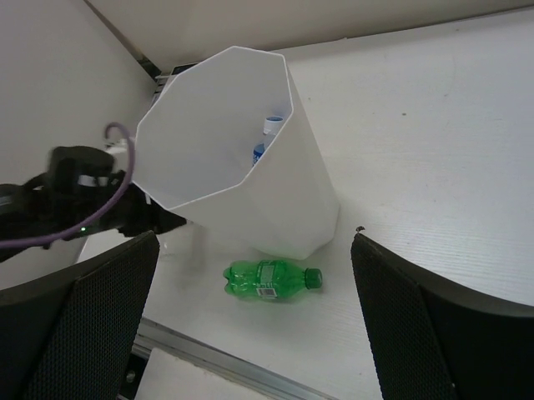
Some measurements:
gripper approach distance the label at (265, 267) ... 6.6 in
